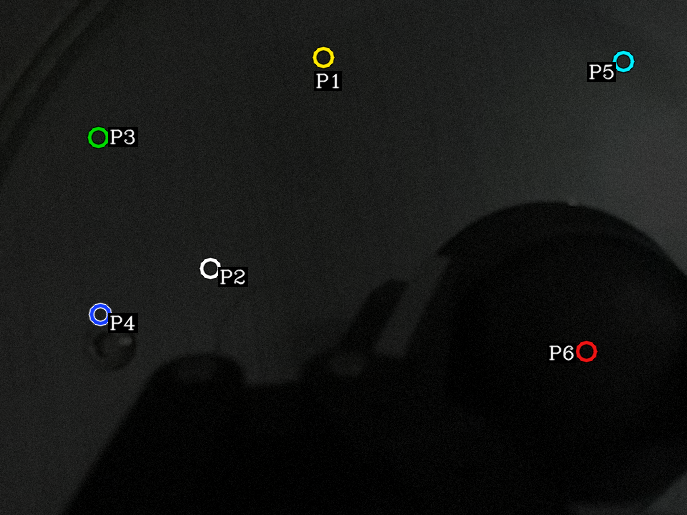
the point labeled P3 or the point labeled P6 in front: the point labeled P6
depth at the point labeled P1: 23.9 centimeters
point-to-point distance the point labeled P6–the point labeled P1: 12.0 centimeters
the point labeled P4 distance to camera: 22.8 centimeters
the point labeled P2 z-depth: 23.2 centimeters
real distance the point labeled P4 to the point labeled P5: 14.9 centimeters
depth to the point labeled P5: 24.2 centimeters
